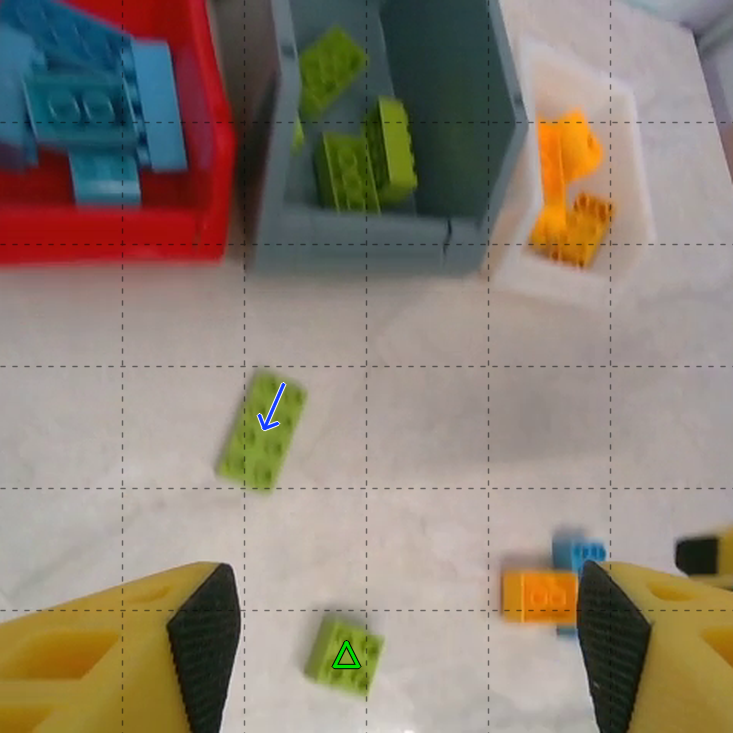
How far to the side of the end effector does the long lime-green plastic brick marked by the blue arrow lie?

Left: 7.8 centimeters.

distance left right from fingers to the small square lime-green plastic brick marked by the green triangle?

Left: 3.1 centimeters.

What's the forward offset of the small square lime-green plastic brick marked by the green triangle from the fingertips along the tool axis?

Around 15.2 centimeters.

